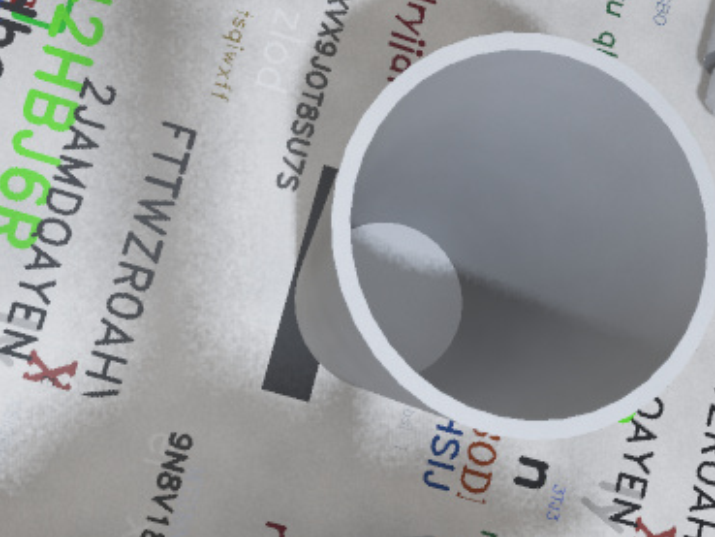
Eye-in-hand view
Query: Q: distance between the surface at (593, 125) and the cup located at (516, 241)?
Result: 0.055 m
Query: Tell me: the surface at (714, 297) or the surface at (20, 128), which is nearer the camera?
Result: the surface at (714, 297)
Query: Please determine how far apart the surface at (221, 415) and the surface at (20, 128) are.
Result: 0.089 m
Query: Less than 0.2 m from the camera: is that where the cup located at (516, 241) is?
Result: no
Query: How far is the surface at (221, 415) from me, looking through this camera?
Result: 0.272 m
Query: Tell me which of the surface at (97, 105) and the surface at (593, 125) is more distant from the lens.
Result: the surface at (97, 105)
